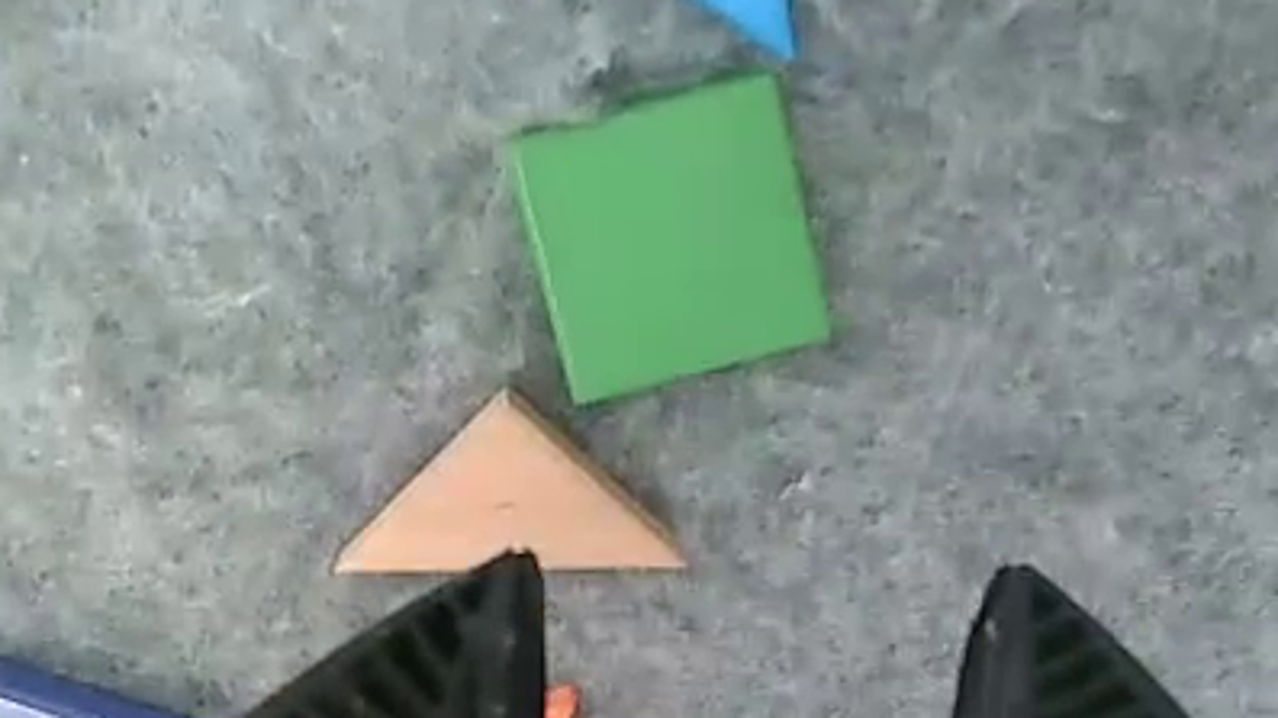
Q: Ignore everything else; how wide is the green square at column 667, row 236?
A) 3.5cm
B) 5.9cm
C) 2.1cm
A: A
Q: Estimate depth: the tan triangle at column 516, row 503.
A) 13.6cm
B) 44.8cm
C) 20.3cm
D) 30.1cm
A: C
Q: What's the z-distance of the green square at column 667, row 236 from the camera?
A) 19.2cm
B) 8.8cm
A: A
